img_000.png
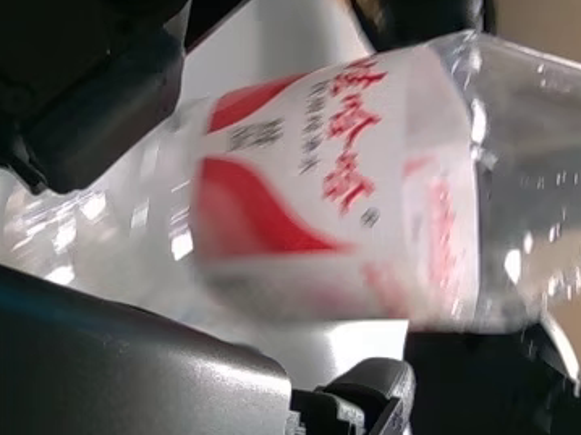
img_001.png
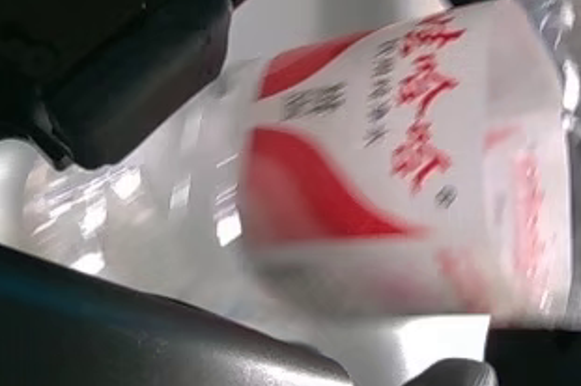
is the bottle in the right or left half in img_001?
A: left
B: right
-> B: right
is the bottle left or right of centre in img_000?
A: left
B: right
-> B: right
